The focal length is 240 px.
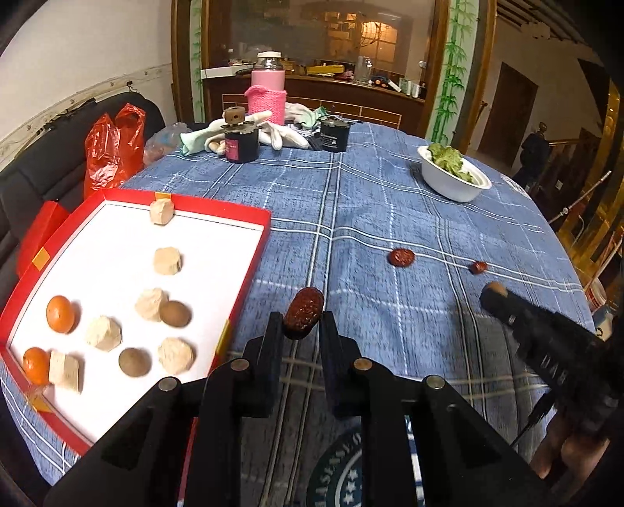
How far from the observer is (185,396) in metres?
0.066

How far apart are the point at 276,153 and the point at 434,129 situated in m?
1.164

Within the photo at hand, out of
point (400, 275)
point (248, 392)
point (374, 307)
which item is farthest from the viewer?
point (400, 275)

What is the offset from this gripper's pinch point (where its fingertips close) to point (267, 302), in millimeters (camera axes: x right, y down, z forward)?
(-27, 4, 62)

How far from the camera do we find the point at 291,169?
34.9 centimetres

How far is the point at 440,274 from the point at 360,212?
11.9cm

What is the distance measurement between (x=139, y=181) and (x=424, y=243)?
1.355ft

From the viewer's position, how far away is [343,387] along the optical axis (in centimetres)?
7.0

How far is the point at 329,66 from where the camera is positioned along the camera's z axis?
92.4 centimetres

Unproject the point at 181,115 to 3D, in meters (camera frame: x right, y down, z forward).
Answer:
(-0.811, -0.962, 1.297)

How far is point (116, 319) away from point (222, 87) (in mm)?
1364

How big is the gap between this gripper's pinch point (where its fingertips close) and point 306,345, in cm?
4.7

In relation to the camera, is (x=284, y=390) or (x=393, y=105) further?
(x=393, y=105)

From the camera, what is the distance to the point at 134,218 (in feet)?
0.792

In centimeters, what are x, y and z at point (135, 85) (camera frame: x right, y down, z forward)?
(-104.4, -107.2, 95.4)

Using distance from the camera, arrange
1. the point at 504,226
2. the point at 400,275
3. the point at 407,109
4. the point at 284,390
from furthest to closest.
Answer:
1. the point at 407,109
2. the point at 504,226
3. the point at 400,275
4. the point at 284,390

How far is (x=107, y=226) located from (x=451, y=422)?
0.349 m

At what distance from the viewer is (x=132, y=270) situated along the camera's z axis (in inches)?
7.55

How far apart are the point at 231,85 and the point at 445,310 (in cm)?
138.0

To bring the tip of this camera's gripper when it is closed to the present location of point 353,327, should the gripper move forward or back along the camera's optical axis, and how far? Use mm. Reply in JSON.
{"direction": "forward", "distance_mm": 50}

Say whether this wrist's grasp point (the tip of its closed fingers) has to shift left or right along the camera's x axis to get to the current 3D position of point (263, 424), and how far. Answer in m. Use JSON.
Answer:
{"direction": "left", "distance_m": 0.023}

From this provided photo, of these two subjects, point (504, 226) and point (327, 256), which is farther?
point (504, 226)

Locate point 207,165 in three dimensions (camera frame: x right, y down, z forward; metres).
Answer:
(-0.148, -0.143, 0.345)

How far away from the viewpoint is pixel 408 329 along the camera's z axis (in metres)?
0.182

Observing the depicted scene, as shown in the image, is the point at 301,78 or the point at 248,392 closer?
the point at 248,392

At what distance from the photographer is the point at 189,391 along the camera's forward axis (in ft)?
0.223

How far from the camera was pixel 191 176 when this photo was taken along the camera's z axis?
0.319 meters
